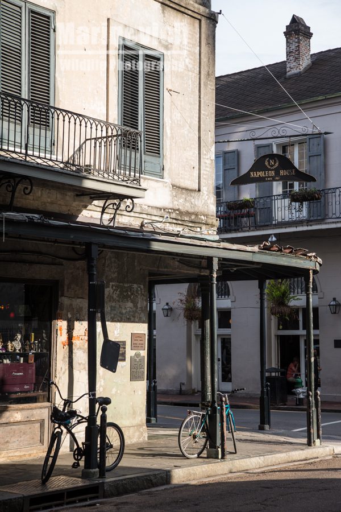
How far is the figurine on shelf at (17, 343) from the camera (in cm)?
1162.5
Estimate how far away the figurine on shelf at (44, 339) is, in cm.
1190.6
